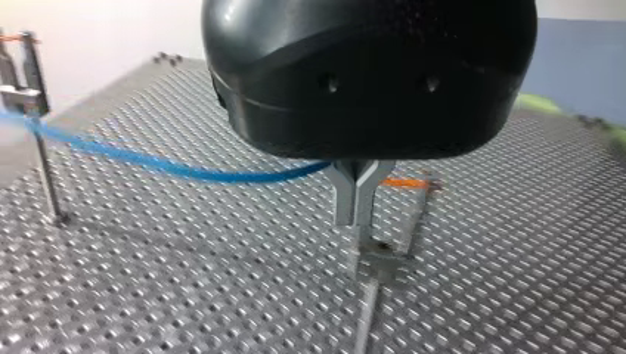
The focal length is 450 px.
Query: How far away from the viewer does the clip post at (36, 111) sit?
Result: approximately 0.351 m
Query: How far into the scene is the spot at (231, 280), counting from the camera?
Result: approximately 0.367 m
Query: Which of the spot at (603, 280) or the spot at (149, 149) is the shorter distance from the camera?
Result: the spot at (603, 280)
